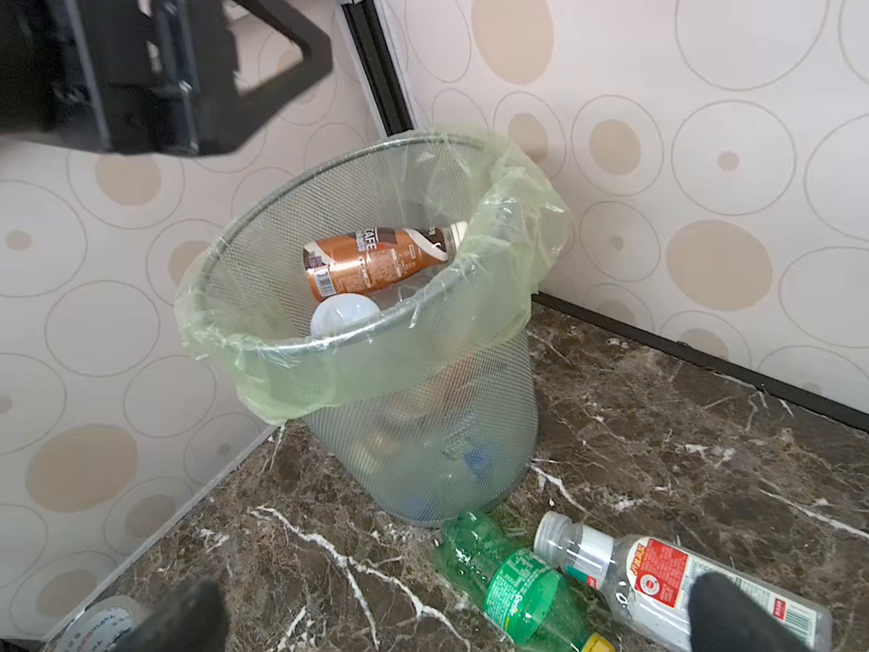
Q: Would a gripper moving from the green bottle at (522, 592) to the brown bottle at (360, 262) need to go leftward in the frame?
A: yes
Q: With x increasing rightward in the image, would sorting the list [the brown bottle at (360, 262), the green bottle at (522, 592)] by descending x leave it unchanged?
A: no
